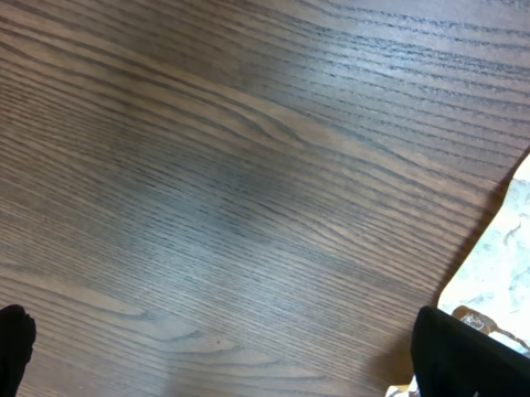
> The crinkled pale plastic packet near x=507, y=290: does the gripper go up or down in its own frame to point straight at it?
down
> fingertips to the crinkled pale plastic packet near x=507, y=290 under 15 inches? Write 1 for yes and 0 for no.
1
